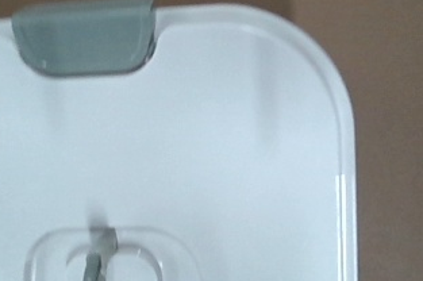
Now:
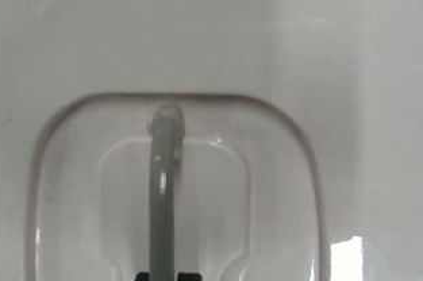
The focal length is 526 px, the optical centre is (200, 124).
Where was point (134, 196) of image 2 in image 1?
out of view
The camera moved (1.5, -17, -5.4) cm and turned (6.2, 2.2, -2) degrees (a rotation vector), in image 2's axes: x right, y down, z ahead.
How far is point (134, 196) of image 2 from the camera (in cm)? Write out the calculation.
In image 1: out of view, so can't triangulate
Depth ≈ 17.8 cm
